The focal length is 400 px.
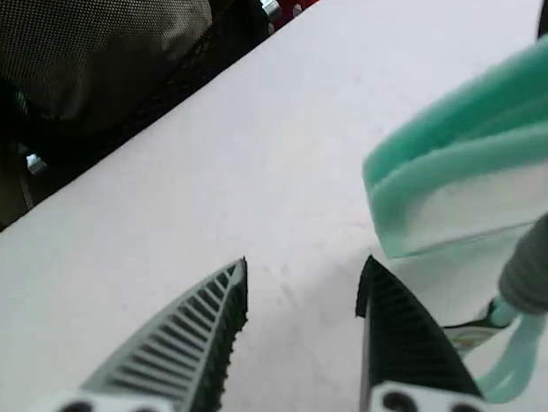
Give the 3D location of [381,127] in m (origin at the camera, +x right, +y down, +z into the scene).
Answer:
(0.080, -0.059, 0.300)

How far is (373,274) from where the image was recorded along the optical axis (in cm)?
12.3

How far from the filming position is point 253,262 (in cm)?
28.1

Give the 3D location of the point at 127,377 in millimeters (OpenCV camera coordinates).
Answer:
(-30, 35, 82)

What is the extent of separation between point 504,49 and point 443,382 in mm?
301

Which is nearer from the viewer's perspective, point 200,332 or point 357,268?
point 200,332

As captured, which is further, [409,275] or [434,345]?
[409,275]

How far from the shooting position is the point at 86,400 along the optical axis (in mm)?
73

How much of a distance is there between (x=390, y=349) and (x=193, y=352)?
0.145 feet

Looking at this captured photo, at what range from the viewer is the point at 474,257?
24.4 cm

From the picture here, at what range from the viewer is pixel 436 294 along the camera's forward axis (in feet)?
0.788

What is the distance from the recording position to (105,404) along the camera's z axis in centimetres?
7.3

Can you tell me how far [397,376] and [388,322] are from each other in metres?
0.021

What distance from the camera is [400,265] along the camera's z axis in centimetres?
25.4

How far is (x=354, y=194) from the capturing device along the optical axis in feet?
0.929

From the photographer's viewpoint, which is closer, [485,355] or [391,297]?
[391,297]

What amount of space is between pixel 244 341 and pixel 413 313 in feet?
0.575

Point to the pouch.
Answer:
(452, 183)
